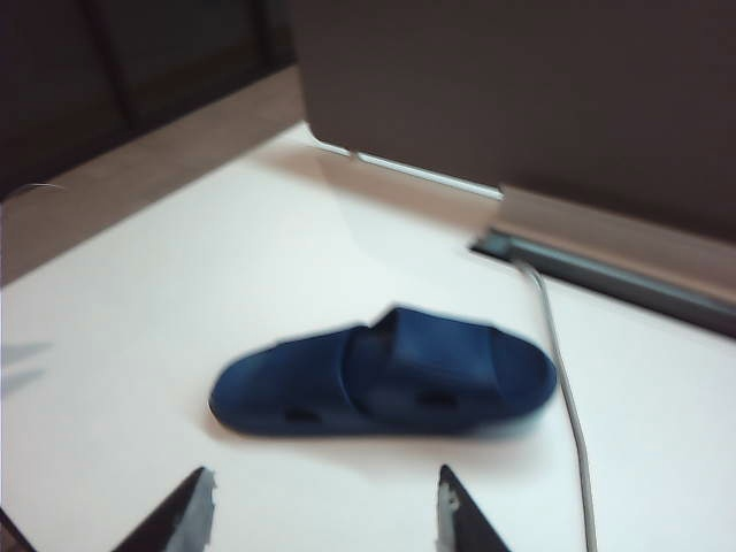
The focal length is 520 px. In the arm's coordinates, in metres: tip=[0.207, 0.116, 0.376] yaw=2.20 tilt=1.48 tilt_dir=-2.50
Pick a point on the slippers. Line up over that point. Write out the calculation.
Slippers: at (385, 374)
Where the gripper would land: below the image
Offset right in the image ≈ -0.006 m
Offset up in the image ≈ 0.252 m
Image right, in the arm's axes = (cos(yaw), sin(yaw)) = (cos(2.20), sin(2.20)) = (-0.589, 0.808)
Image up, in the arm's axes = (-sin(yaw), cos(yaw)) = (-0.808, -0.589)
Move = offset right * image right + offset up * image up = -0.006 * (-0.589, 0.808) + 0.252 * (-0.808, -0.589) = (-0.200, -0.153) m
Target = tip + move = (0.207, 0.116) + (-0.200, -0.153) = (0.007, -0.037) m
Length of the move = sqrt((-0.200)^2 + (-0.153)^2) = 0.252 m
Already lined up (within 0.02 m)? 0.252 >= 0.02, so no
